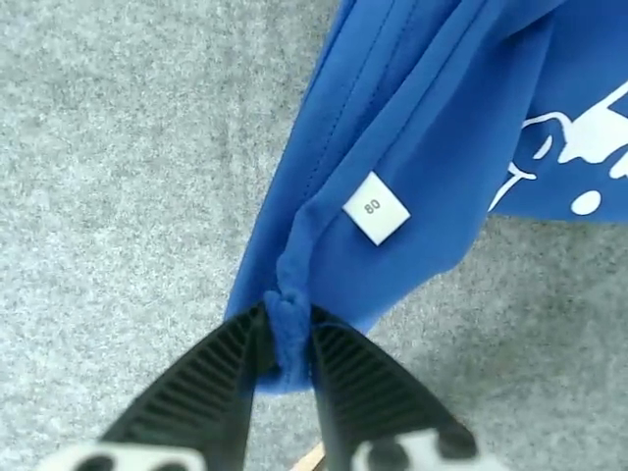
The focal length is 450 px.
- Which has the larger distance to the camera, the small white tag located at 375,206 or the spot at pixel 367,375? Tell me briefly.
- The small white tag located at 375,206.
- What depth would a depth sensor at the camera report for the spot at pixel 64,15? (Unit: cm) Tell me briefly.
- Roughly 15.4 cm from the viewpoint.
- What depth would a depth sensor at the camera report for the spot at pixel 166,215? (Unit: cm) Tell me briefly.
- Estimated at 19.3 cm.
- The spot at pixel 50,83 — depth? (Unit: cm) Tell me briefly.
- About 16.3 cm.
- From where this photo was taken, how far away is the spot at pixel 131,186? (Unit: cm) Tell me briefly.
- Somewhere near 18.6 cm.
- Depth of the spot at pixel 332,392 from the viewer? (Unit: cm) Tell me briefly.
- Around 9.6 cm.
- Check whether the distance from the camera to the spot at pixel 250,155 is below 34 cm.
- Yes
